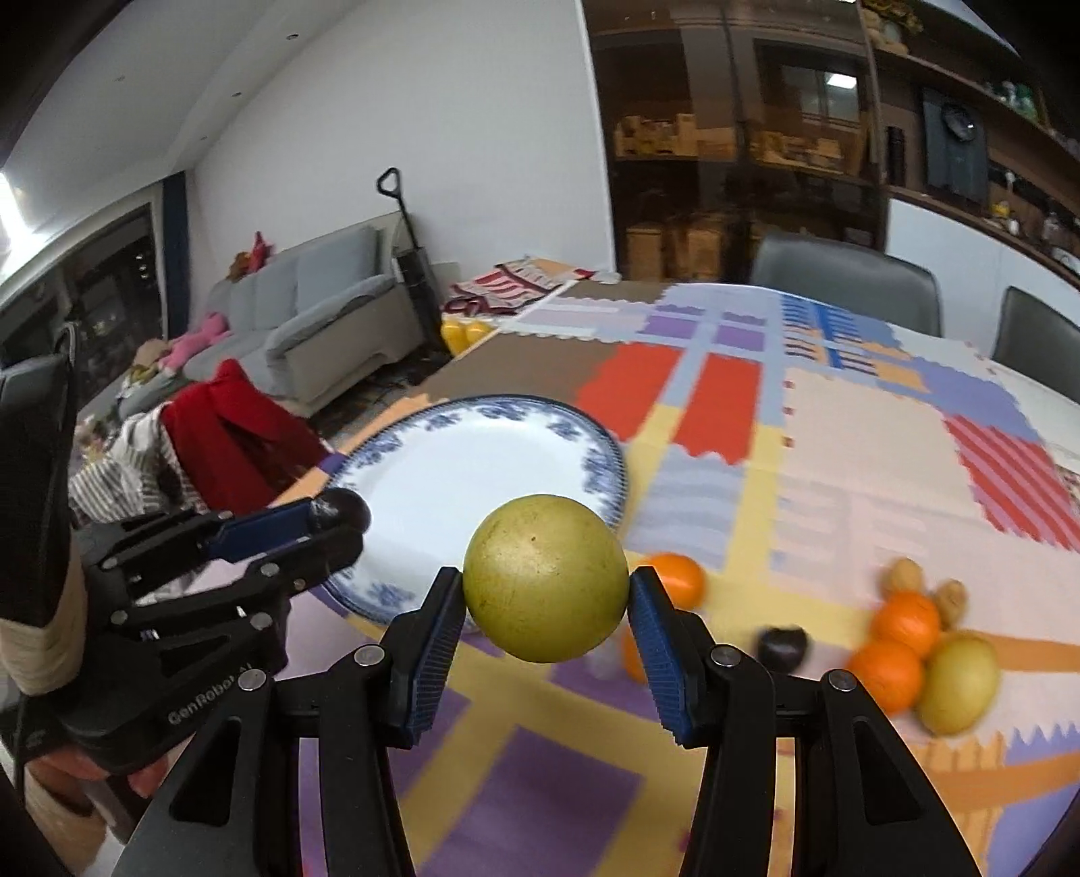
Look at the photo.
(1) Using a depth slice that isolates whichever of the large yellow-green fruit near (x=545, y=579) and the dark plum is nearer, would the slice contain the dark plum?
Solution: no
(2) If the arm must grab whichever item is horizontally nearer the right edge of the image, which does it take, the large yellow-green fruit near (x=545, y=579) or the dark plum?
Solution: the dark plum
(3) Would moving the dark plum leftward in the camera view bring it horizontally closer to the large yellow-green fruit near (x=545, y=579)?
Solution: yes
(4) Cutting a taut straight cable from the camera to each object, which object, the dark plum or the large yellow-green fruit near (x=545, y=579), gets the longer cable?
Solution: the dark plum
